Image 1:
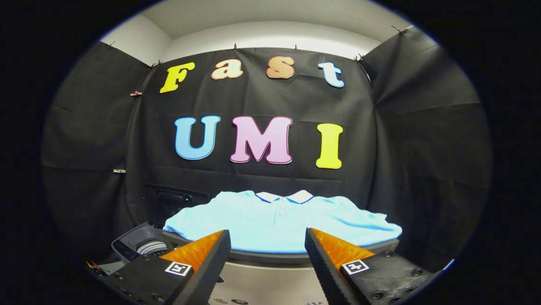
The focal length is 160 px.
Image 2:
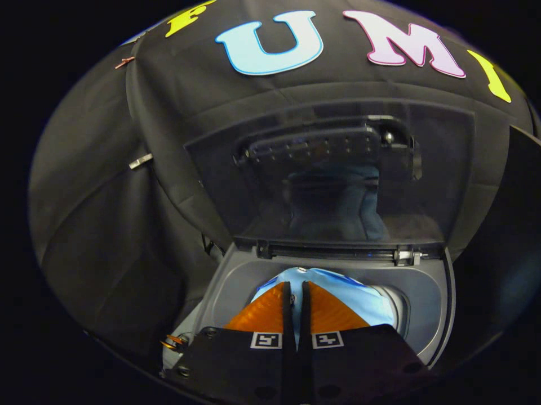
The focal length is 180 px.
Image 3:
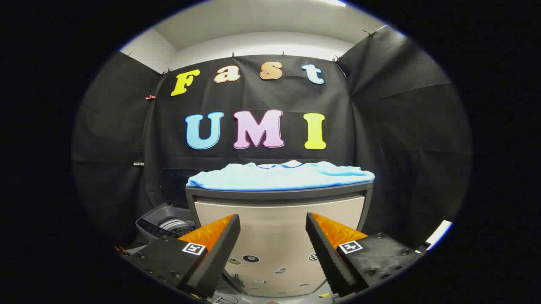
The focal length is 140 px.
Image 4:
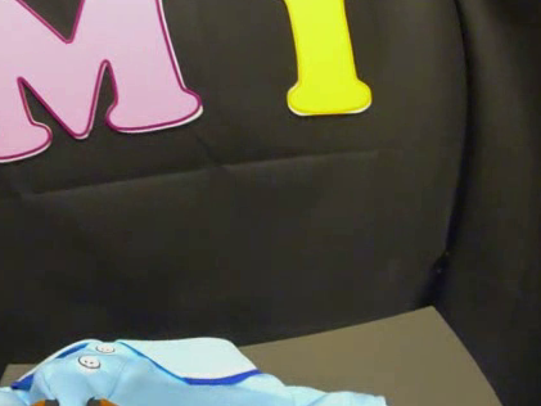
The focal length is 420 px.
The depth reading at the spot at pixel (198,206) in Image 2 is 81.3 cm.
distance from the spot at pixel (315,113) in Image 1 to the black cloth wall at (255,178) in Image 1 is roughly 56.7 cm
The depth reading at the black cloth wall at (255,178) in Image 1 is 87.6 cm.
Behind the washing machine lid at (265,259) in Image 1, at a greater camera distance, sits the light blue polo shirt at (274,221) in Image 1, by 9.7 cm.
